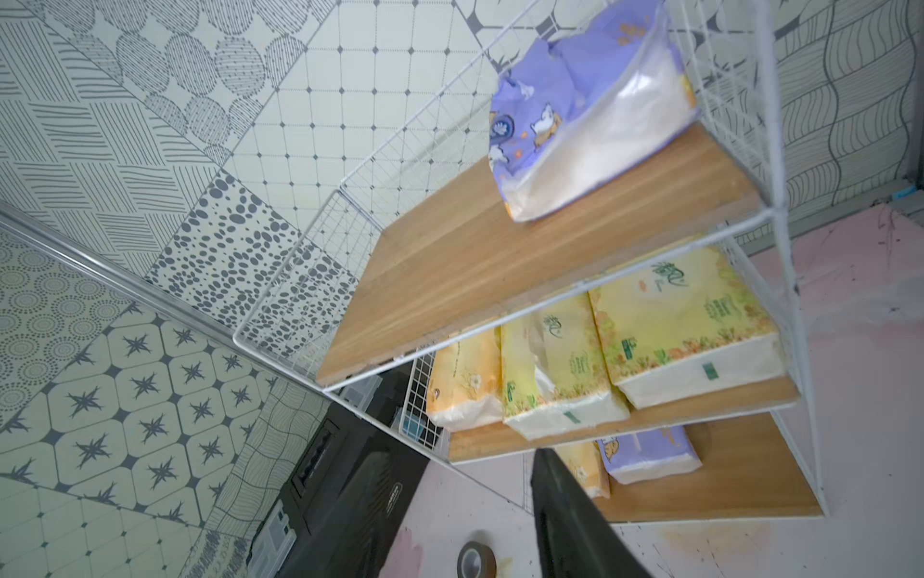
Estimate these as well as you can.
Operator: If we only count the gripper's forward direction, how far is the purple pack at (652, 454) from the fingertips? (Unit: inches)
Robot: about 8 inches
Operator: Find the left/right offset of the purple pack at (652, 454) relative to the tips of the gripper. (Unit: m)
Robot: 0.23 meters to the right
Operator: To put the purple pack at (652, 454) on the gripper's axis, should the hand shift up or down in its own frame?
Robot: down
